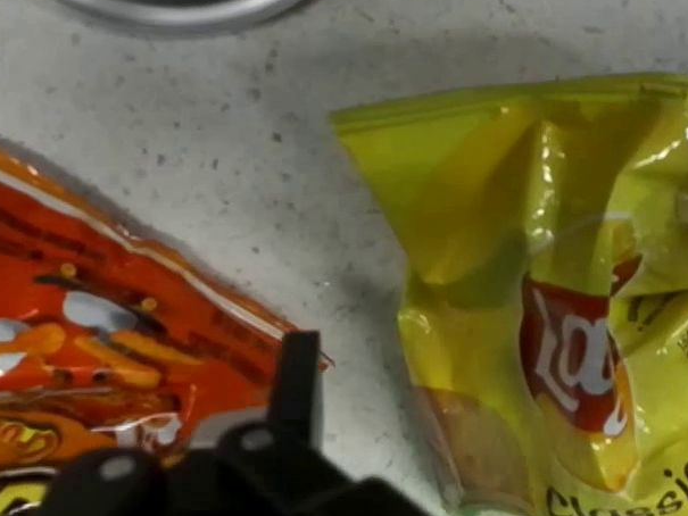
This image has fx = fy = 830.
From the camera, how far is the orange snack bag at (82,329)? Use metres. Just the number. 0.189
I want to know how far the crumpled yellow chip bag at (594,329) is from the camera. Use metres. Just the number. 0.161
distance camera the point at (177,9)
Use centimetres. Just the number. 19.2
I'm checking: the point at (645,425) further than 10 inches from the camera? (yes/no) No.
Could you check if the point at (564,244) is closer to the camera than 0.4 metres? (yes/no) Yes.
